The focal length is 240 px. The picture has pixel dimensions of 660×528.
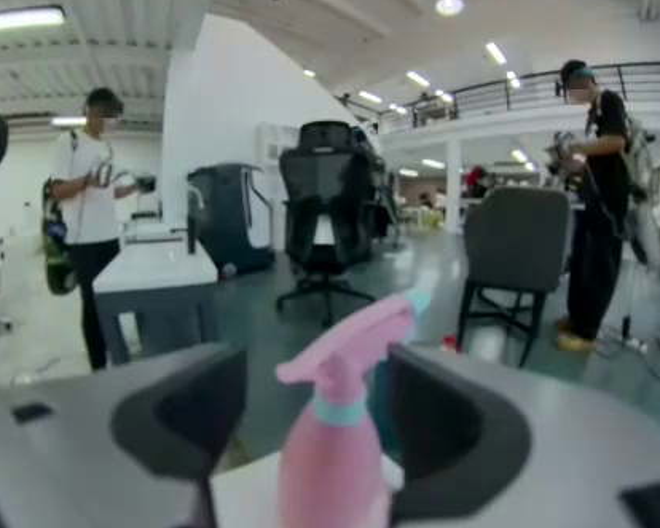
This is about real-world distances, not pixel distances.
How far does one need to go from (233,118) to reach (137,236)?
2491mm

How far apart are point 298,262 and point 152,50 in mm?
3259

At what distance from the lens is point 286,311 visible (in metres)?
1.644

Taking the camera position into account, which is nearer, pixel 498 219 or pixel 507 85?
pixel 498 219

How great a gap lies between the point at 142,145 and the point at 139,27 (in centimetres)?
342.3

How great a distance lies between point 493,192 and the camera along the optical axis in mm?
755

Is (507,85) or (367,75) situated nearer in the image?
(507,85)

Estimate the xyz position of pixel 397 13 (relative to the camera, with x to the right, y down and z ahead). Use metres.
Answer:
(2.154, -6.960, 4.494)

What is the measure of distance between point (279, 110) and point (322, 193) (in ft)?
10.117

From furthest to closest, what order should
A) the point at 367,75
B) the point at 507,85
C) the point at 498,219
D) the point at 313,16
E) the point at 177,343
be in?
the point at 367,75
the point at 313,16
the point at 507,85
the point at 177,343
the point at 498,219

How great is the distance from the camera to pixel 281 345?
1.255 metres

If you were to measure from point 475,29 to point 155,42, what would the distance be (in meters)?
6.885

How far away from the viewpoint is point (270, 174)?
344.1cm

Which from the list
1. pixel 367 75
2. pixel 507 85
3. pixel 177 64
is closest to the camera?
pixel 177 64

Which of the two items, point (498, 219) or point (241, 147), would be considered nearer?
point (498, 219)

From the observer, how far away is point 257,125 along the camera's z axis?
10.276ft

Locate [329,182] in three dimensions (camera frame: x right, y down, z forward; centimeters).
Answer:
(0.0, -43.0, 121.3)

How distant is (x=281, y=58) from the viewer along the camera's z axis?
10.398ft

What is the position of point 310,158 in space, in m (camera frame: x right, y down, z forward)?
(-0.100, -0.551, 1.166)

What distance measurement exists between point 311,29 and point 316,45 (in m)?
0.820

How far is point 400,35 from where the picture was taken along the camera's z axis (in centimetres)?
509.9

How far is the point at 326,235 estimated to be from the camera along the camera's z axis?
1.334 meters

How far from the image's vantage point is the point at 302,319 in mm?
1543
